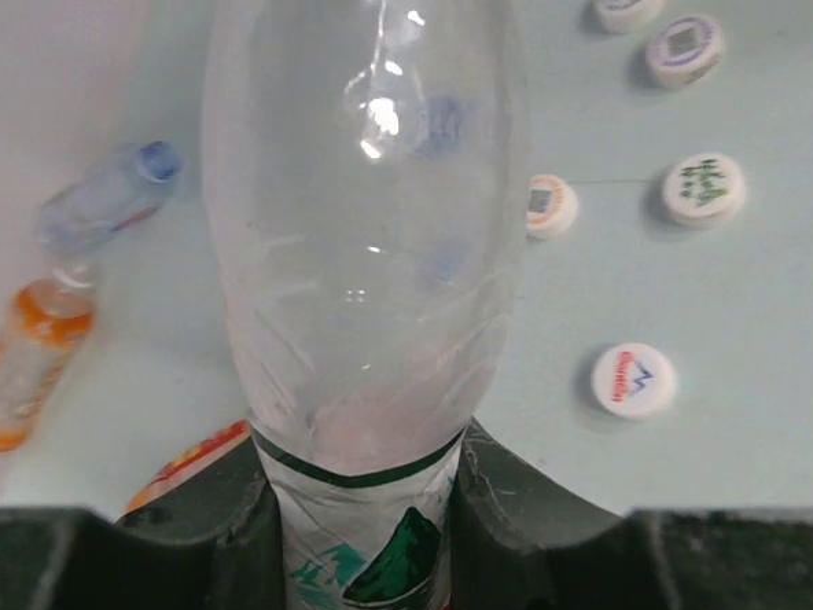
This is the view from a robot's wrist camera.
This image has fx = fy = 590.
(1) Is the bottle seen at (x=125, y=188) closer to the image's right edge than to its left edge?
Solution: No.
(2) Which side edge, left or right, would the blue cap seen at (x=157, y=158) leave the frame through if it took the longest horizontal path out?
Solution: Right.
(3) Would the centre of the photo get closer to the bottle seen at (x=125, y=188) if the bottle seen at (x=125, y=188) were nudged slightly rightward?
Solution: Yes.
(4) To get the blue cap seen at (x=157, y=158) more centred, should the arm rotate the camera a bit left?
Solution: Yes.
